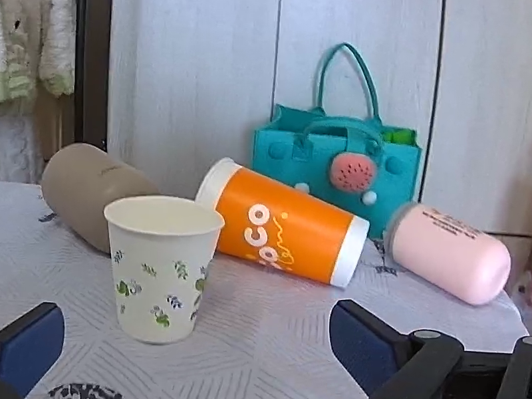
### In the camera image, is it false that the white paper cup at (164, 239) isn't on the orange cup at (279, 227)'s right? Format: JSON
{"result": "no"}

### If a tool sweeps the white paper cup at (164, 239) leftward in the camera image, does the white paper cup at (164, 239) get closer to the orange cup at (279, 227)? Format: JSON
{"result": "no"}

